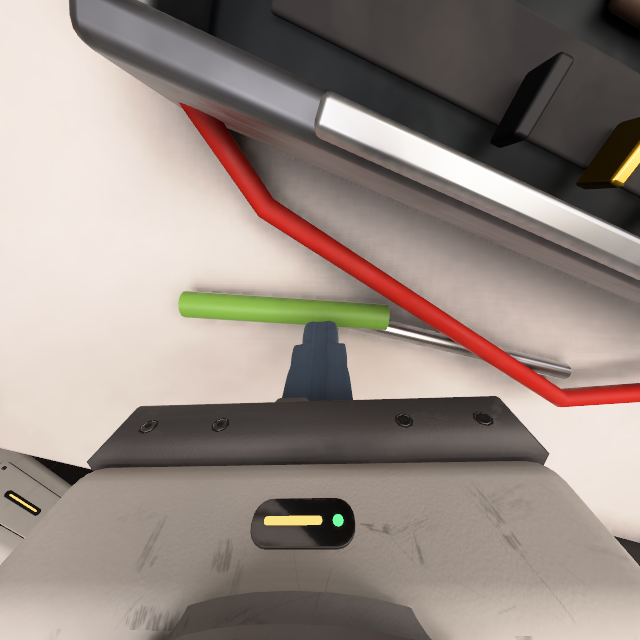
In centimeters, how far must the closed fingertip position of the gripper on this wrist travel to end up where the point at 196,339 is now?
11.7

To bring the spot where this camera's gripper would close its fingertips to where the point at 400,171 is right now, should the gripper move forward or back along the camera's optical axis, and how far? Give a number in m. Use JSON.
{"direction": "back", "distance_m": 0.073}

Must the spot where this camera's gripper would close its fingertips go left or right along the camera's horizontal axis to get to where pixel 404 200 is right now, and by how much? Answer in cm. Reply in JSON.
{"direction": "right", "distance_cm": 4.8}

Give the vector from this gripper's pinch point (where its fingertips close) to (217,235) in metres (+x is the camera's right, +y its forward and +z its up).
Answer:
(-0.073, 0.012, 0.069)

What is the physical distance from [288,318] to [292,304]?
11 mm

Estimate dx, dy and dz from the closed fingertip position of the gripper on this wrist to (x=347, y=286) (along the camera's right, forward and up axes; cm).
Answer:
(2.0, 2.5, 3.5)

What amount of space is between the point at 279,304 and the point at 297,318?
1.6cm

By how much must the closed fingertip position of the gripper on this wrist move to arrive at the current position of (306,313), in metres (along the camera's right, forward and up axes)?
(-0.011, 0.015, 0.014)

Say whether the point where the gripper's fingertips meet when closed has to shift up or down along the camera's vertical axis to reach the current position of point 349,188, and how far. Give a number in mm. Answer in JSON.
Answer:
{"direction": "up", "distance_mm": 95}

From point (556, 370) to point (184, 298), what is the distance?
0.295 metres

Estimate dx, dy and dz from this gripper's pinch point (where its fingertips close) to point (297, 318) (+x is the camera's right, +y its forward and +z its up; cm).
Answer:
(-1.7, 1.6, 1.1)

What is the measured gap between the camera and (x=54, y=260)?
185mm

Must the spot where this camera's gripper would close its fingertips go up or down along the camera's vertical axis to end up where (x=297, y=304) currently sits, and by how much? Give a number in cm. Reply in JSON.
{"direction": "up", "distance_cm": 2.1}

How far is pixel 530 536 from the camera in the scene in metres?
0.042

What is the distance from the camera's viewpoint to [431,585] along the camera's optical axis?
38mm

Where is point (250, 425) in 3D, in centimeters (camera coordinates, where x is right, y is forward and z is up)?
(-1.9, 6.8, -2.9)

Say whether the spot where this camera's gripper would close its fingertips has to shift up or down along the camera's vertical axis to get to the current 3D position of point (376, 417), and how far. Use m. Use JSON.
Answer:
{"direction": "down", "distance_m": 0.017}

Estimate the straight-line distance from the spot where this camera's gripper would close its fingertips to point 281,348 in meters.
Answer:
0.062

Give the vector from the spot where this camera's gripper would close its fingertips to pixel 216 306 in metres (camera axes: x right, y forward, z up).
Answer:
(-0.075, 0.014, 0.019)

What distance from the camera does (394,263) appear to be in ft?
0.594
